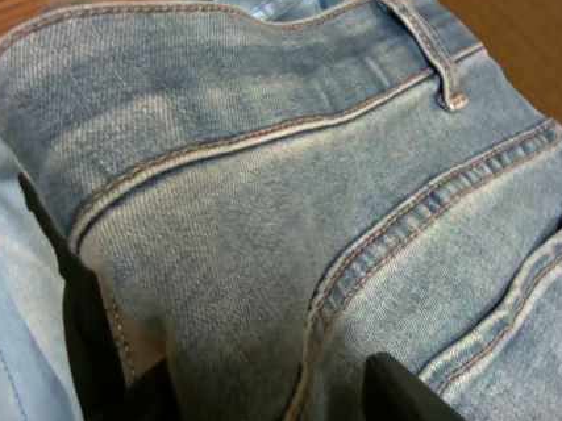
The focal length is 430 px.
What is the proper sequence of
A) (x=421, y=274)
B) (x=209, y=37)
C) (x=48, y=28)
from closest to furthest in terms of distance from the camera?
1. (x=48, y=28)
2. (x=209, y=37)
3. (x=421, y=274)

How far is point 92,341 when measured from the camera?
114 millimetres

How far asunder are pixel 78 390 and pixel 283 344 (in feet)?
0.214

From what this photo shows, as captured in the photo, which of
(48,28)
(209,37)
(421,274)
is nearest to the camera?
(48,28)

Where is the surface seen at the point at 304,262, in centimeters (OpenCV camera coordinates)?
(0.5, 1.2, 9.6)

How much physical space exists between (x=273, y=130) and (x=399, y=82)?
0.211 feet

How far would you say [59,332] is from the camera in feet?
0.384

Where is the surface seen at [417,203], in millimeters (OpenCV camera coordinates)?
(42, -2, 130)

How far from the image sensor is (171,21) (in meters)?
0.089

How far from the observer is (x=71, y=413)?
11.3 centimetres

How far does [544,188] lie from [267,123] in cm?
11.3

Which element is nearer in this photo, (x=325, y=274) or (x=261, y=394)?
(x=261, y=394)

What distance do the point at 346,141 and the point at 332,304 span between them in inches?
1.84

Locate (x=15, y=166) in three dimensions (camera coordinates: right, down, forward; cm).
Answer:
(-7.8, -1.3, 12.3)

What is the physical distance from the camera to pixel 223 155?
89mm

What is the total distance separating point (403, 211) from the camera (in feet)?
0.418

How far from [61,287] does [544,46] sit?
0.247m

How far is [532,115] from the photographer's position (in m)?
0.171

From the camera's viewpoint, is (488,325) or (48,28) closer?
(48,28)

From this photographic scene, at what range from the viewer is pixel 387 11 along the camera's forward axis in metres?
0.154

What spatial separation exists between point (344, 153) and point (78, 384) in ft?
0.313

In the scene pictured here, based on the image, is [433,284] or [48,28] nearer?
[48,28]

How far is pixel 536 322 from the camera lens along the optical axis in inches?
5.13
